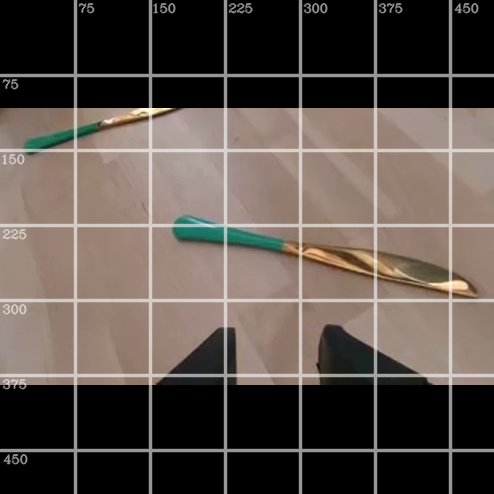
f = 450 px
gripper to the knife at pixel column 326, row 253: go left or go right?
Right
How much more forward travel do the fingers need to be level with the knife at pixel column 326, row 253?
209 mm
